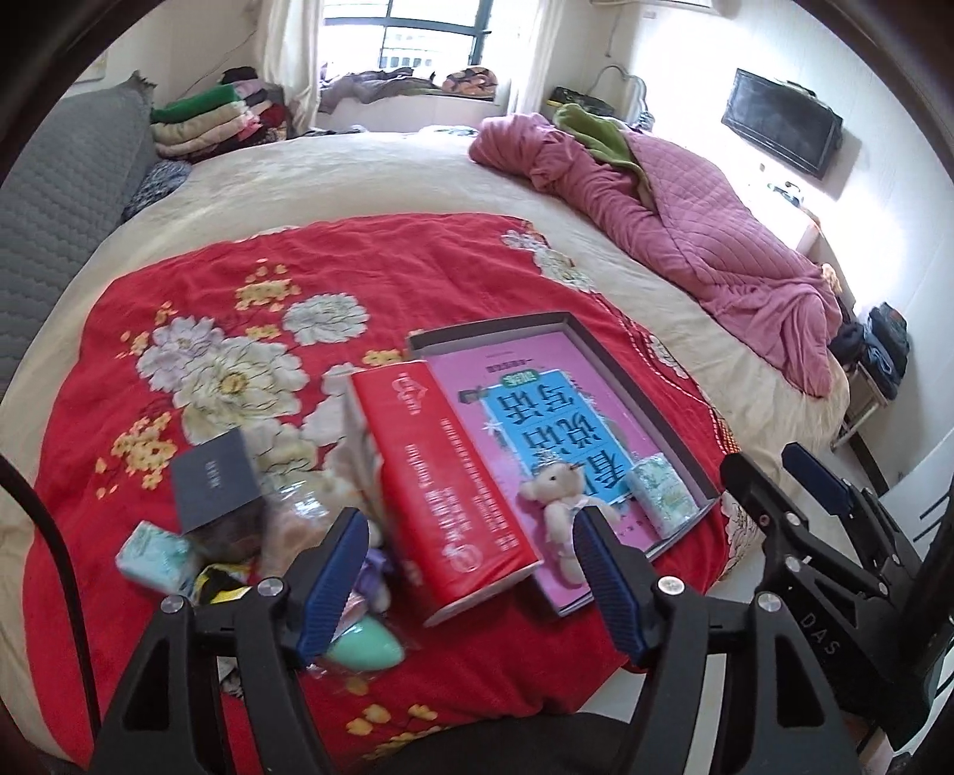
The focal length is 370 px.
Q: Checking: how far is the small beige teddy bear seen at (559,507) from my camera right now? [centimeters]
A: 27.9 centimeters.
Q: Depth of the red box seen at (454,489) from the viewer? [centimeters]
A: 22.1 centimeters.
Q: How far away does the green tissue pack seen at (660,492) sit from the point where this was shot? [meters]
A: 0.307 meters.
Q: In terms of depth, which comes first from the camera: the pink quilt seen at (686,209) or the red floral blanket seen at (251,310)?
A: The red floral blanket.
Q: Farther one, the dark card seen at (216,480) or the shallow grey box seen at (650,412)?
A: The shallow grey box.
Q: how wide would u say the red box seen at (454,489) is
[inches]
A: 2.8 inches.
